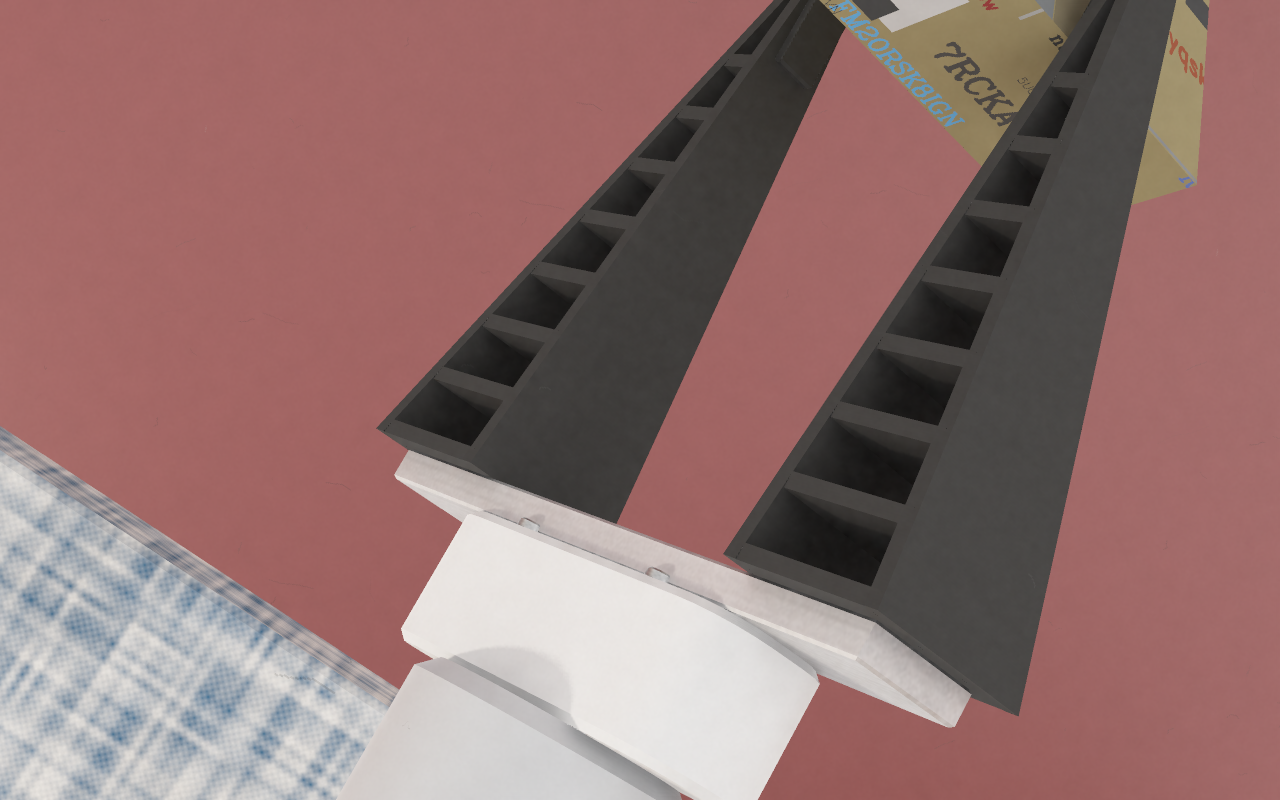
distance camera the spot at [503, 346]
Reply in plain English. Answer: Approximately 36.6 cm.
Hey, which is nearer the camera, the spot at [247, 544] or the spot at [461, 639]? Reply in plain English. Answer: That's the spot at [461, 639].
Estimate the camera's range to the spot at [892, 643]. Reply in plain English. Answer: It's 27.0 cm away.
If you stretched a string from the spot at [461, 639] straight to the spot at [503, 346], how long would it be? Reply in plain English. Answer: I'd say 6.6 cm.
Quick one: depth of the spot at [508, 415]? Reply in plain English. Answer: 34.1 cm.
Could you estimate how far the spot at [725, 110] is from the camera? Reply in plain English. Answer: It's 35.7 cm away.
